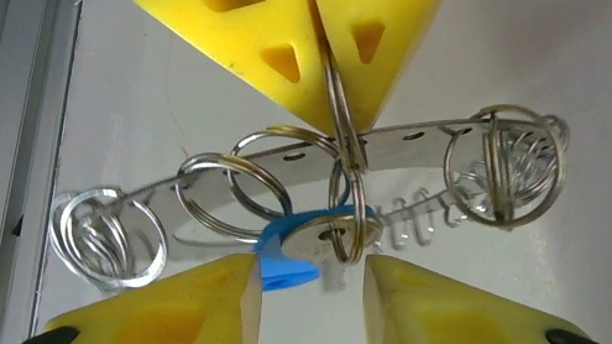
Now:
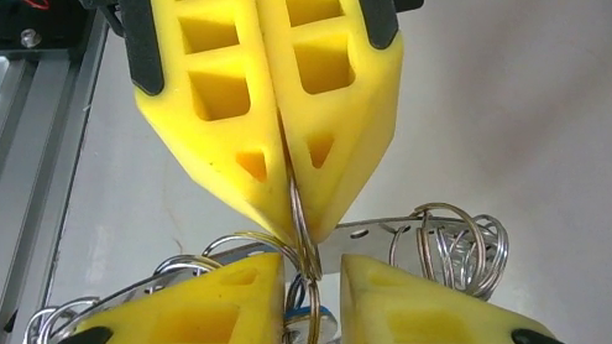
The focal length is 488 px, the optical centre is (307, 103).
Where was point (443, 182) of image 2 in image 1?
[468, 86]
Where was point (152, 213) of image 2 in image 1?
[155, 117]
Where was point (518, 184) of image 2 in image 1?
[550, 89]
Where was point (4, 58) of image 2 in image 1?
out of view
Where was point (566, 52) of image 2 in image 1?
out of view
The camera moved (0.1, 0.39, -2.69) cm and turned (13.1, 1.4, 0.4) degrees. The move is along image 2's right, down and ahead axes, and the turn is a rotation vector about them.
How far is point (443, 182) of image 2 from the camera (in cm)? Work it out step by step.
In image 1: (468, 86)
Lens distortion: small
With the camera's turn undone = (468, 86) rotated by (-13.1, -1.4, -0.4) degrees = (458, 197)
Disparity in x = 458 − 443 = 15 px
Pixels from centre = 458 − 307 = 151 px
Depth = (focal length × move right − pixels from centre × move ahead) ÷ disparity = (488 × 0.1 − 151 × (-2.69)) ÷ 15 = (48.8 − (-406.19)) ÷ 15 = 454.99 ÷ 15 = 30.3 cm
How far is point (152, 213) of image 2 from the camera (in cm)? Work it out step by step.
In image 1: (155, 117)
Lens distortion: small
With the camera's turn undone = (155, 117) rotated by (-13.1, -1.4, -0.4) degrees = (137, 233)
Disparity in y = 233 − 213 = 20 px
Pixels from centre = 233 − 103 = 130 px
Depth = (focal length × move down − pixels from centre × move ahead) ÷ disparity = (488 × 0.39 − 130 × (-2.69)) ÷ 20 = (190.32 − (-349.7)) ÷ 20 = 540.02 ÷ 20 = 27.0 cm
